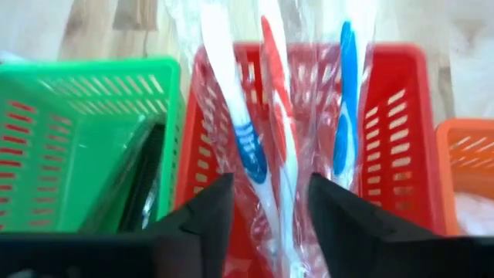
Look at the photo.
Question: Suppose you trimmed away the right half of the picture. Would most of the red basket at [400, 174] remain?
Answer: no

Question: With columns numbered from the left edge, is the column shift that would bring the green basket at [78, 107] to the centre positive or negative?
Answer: positive

